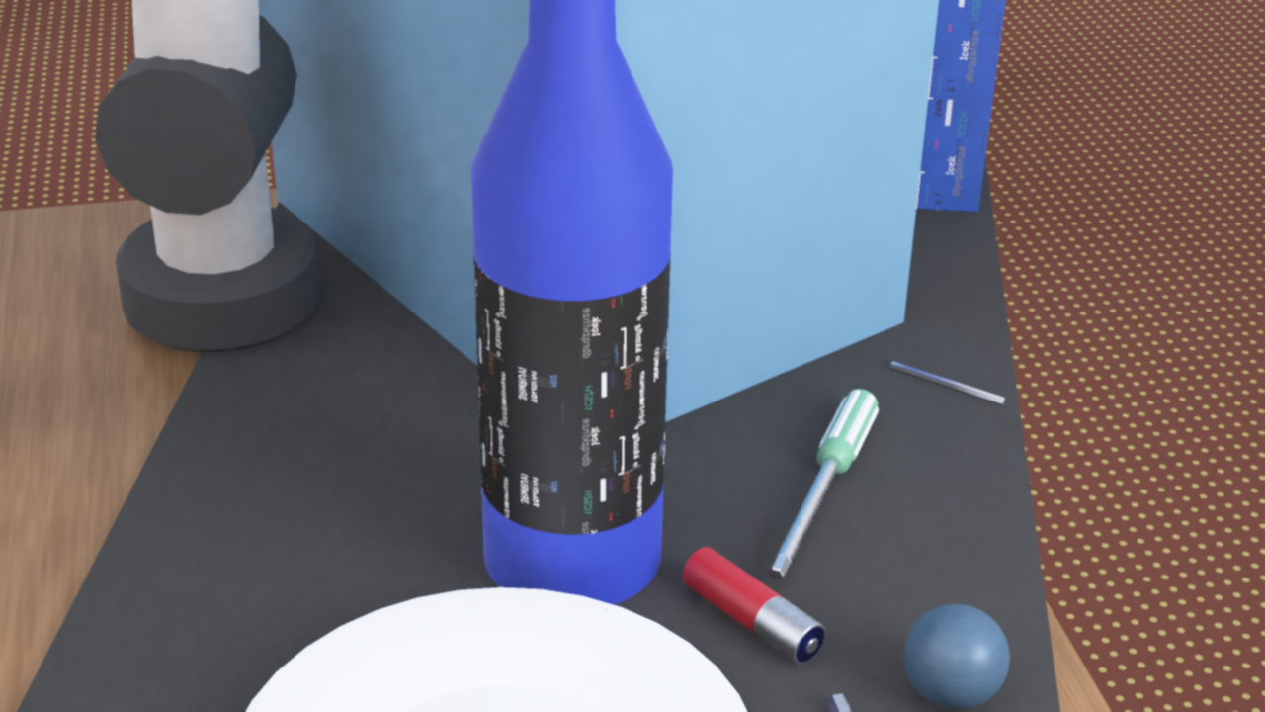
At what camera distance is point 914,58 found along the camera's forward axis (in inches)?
35.50

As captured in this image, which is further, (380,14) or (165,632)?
(380,14)

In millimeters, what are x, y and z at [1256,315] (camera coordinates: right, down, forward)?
(822, -53, 2540)

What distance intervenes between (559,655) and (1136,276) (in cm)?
200.7

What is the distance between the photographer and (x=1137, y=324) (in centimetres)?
251.6

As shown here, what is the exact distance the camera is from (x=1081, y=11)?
338.9 cm

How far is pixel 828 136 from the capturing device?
890 mm

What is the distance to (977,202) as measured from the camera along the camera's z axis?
108.5cm

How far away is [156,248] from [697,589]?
1.136 ft

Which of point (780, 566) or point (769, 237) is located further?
point (769, 237)

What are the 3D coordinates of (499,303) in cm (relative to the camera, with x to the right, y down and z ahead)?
(-5.0, -2.0, 72.8)

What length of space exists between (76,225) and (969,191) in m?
0.50

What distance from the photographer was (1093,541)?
7.002ft

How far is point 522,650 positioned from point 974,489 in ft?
0.76

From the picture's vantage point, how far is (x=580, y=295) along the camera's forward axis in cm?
71.3

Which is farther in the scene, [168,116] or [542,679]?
[168,116]

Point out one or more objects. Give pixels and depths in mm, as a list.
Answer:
- ball (957, 657): 727 mm
- battery (754, 605): 776 mm

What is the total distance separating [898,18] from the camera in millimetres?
882
